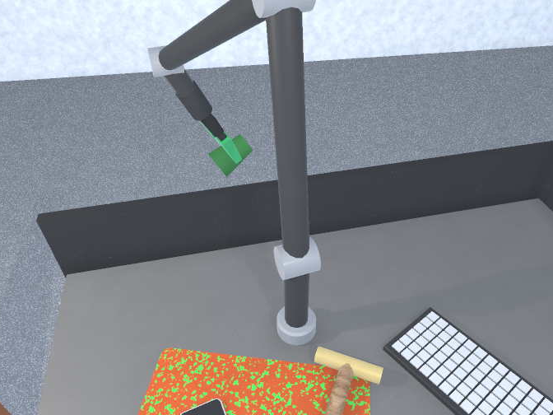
the cup located at <227, 159> range from camera (inches): 41
the hammer located at <345, 375> range from camera (inches): 28
point <200, 149> range from camera (inches): 99
point <76, 188> range from camera (inches): 89
point <290, 149> range from camera (inches): 22
